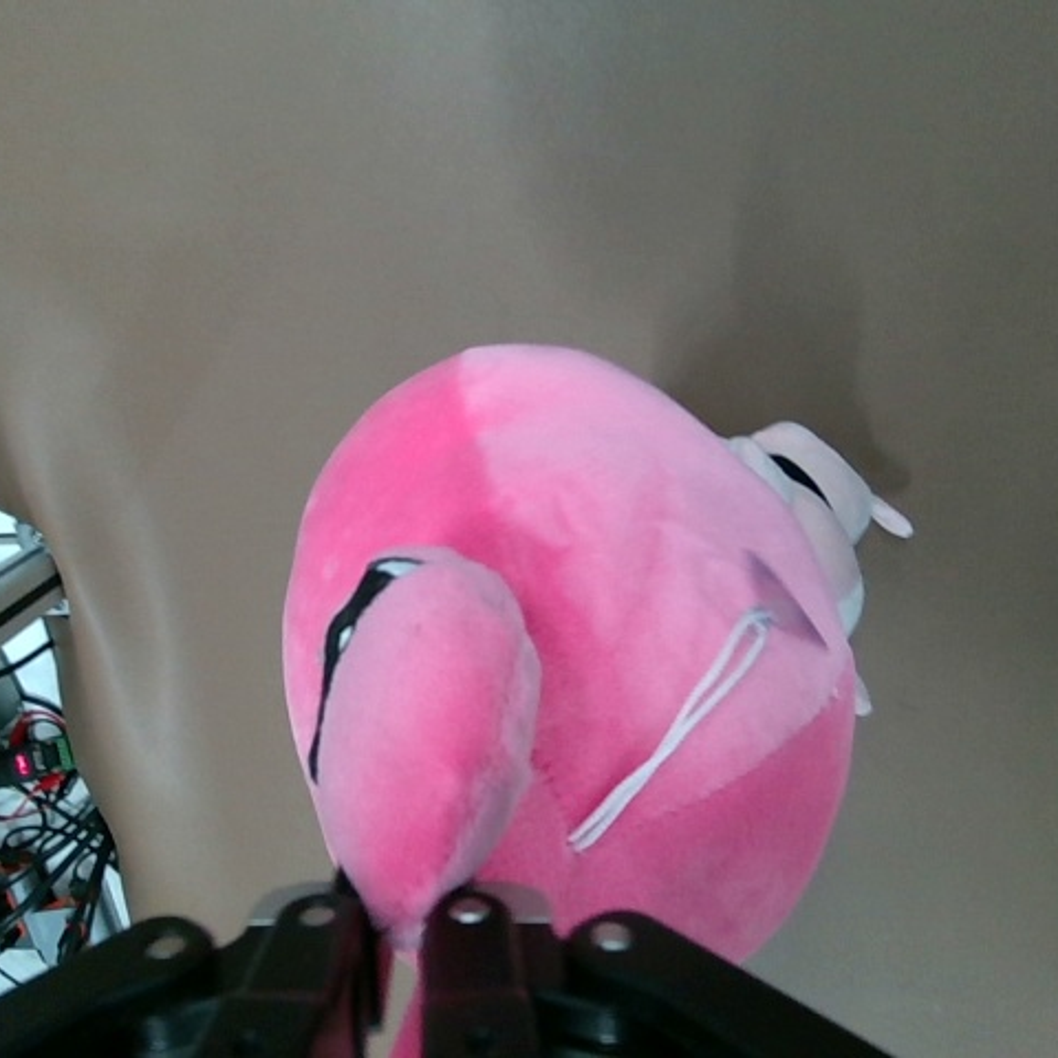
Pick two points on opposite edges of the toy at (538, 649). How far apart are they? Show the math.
True size: about 12.9 cm
Opposite edges: (284, 642), (852, 658)
Size in the image = sqrt((852 - 284)^2 + (658 - 642)^2) = 568 px
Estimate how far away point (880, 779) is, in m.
0.62
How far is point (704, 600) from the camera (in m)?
0.18
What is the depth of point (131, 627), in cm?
68.4
